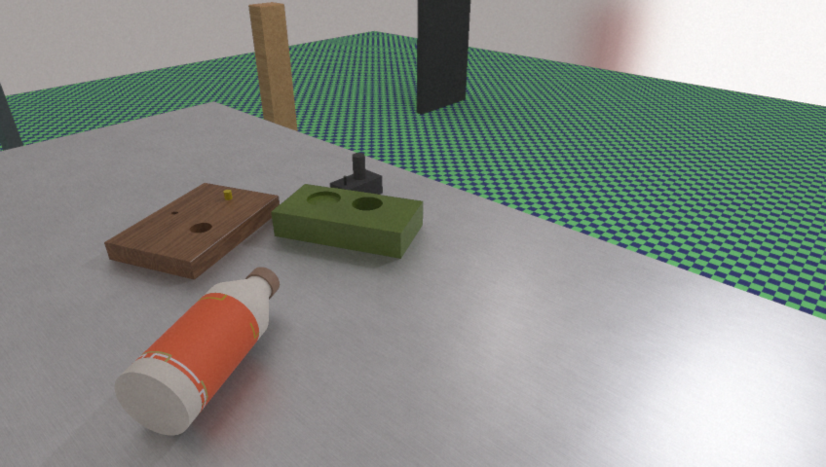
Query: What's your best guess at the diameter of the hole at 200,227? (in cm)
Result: 2.5 centimetres
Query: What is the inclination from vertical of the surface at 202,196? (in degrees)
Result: 90 deg
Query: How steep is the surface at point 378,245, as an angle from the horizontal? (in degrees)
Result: 90 deg
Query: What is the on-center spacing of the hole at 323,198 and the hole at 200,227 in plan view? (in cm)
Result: 14.5 centimetres
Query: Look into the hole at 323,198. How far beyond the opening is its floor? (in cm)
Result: 0.5 centimetres
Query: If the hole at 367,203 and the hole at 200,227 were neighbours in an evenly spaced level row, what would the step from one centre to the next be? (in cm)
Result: 19.3 centimetres
